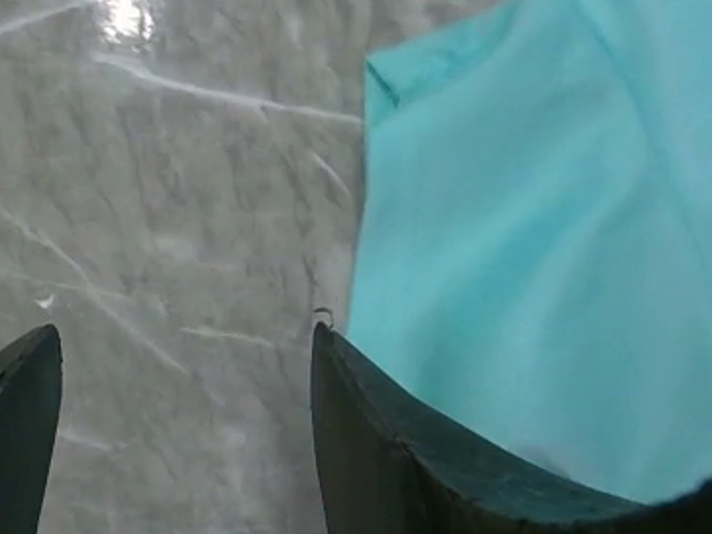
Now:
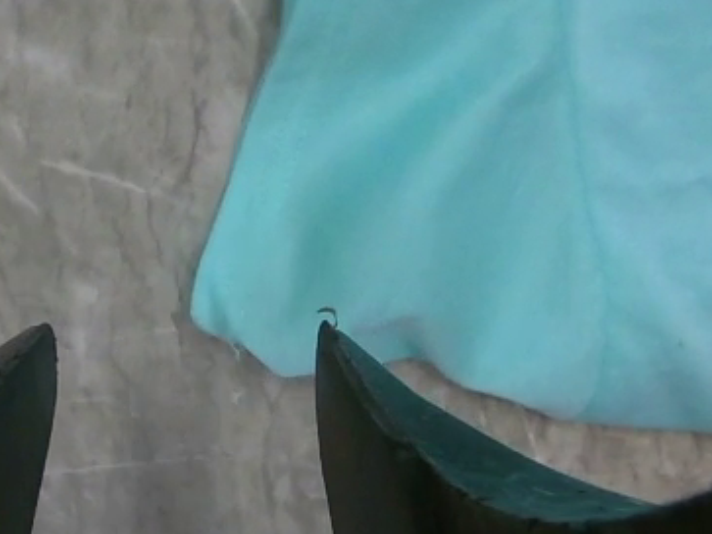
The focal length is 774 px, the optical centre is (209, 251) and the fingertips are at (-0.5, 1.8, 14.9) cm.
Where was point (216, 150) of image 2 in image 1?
[332, 300]
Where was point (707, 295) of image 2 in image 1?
out of view
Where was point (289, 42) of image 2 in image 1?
[374, 205]
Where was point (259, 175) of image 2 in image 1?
[373, 320]
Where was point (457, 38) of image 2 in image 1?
[540, 173]
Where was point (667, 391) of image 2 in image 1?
out of view
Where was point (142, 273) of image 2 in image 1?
[281, 416]
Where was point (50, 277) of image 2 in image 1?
[203, 426]
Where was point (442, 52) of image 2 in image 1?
[527, 187]
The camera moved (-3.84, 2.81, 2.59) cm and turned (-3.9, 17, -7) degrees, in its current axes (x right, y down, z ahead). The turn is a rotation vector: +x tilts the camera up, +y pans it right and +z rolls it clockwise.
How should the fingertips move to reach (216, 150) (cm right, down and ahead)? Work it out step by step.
In image 1: (332, 300)
Lens distortion: small
Without the rotation = (332, 300) rotated by (3.9, -17, 7) degrees = (97, 247)
Disparity in x = 97 - 216 = -119 px
Pixels from centre = 97 - 209 = -112 px
Depth = (focal length × move right - pixels from centre × move ahead) / disparity = (774 × (-3.84) - (-112) × 2.59) / (-119) = (-2972.16 - (-290.08)) / (-119) = -2682.08 / (-119) = 22.5 cm
Right of the camera = (x - centre x) × depth / focal length = (216 - 209) × 22.5 / 774 = 0.2 cm
Down from the camera = (y - centre y) × depth / focal length = (150 - 251) × 22.5 / 774 = -2.9 cm
From the fingertips = (right, down, depth) - fingertips = (0.2, -2.9, 22.5) - (-0.5, 1.8, 14.9) = (0.7, -4.7, 7.6) cm
Between the fingers? no
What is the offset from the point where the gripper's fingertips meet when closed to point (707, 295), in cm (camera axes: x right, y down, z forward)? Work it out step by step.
In image 1: out of view, so can't triangulate
Depth by eye ≈ 24.1 cm
Right of the camera ≈ 15.7 cm
Down from the camera ≈ 1.4 cm
From the fingertips = (right, down, depth) - fingertips = (15.7, 1.4, 24.1) - (-0.5, 1.8, 14.9) = (16.2, -0.4, 9.2) cm
Between the fingers? no
